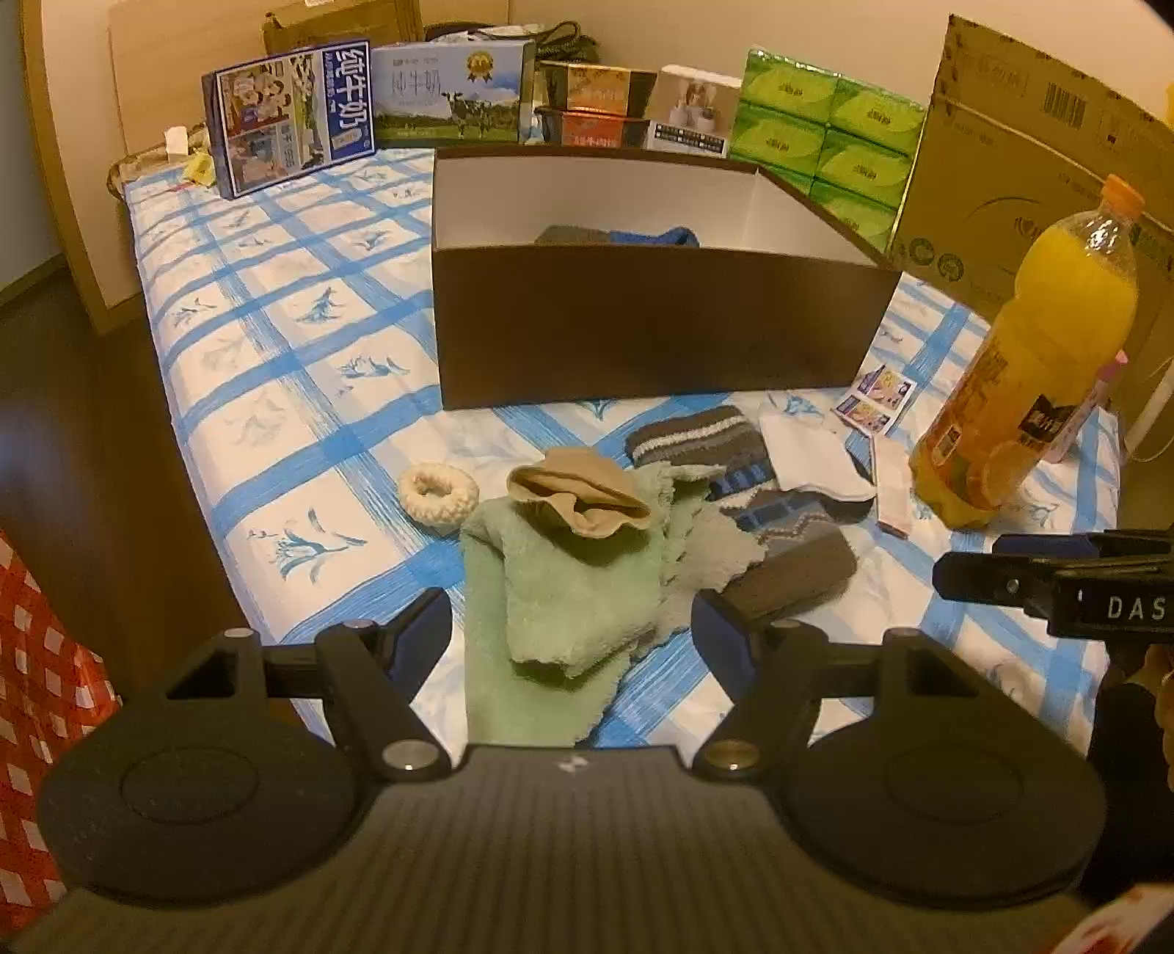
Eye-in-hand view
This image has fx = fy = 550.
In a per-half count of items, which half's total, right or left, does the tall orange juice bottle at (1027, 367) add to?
right
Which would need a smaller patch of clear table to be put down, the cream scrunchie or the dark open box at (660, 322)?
the cream scrunchie
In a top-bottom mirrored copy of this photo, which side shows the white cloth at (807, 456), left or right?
right
